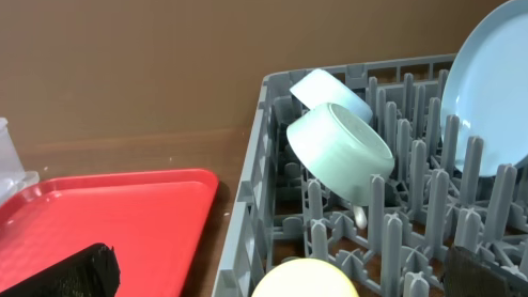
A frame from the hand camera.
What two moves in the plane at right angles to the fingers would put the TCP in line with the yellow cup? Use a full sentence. The gripper is lined up with the yellow cup once it moves 1.3 centimeters to the right and 7.8 centimeters down.
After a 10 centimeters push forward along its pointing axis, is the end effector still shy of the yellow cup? No.
